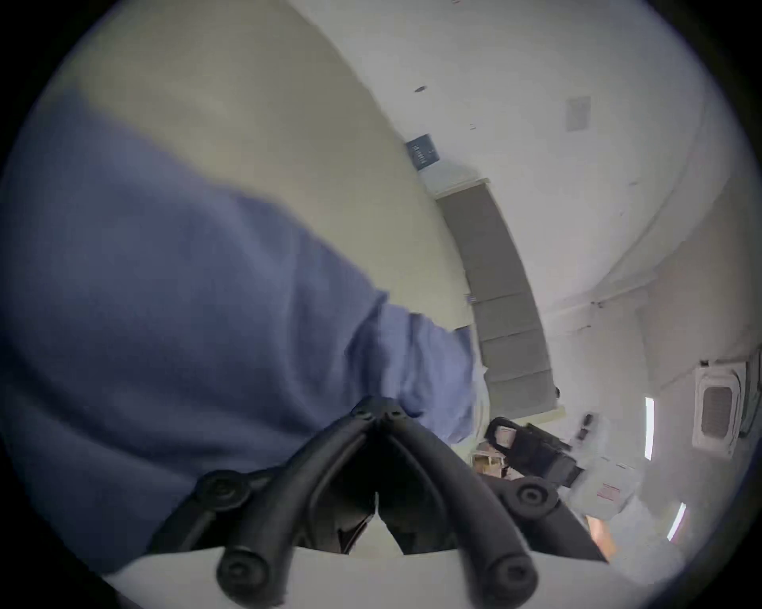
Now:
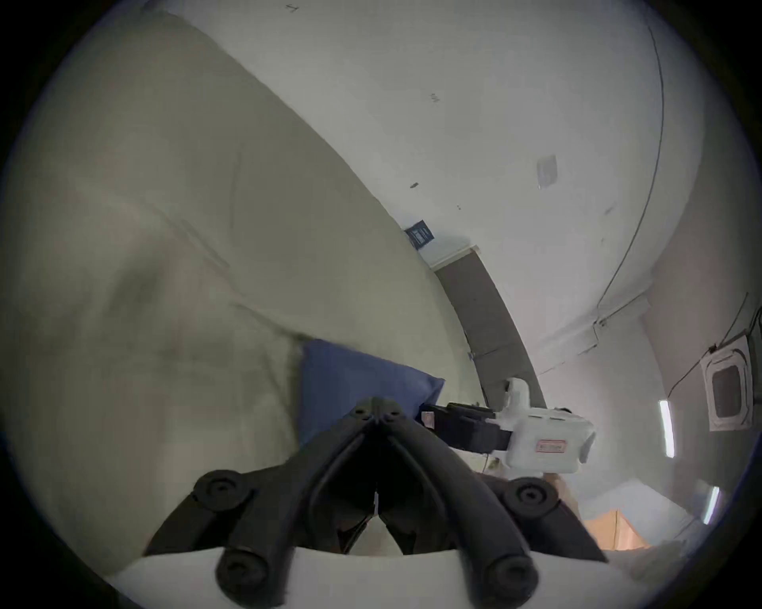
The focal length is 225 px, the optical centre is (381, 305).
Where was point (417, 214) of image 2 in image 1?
[422, 127]
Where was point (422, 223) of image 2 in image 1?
[426, 137]
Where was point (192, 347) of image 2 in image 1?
moved
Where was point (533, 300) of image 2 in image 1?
[539, 264]
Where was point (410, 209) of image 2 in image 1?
[414, 120]
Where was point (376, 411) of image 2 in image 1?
on the gripper
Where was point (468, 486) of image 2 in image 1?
on the gripper
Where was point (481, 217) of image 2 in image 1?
[498, 146]
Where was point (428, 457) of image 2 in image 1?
on the gripper
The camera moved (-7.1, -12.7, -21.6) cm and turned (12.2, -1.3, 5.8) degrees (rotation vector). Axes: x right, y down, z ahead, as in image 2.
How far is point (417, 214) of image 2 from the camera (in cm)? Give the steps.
Match in image 1: (422, 127)
Lens distortion: too large to triangulate
Depth by eye ≈ 113.2 cm
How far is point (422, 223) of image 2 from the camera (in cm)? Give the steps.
Match in image 1: (426, 137)
Lens distortion: too large to triangulate
Depth by eye ≈ 119.0 cm
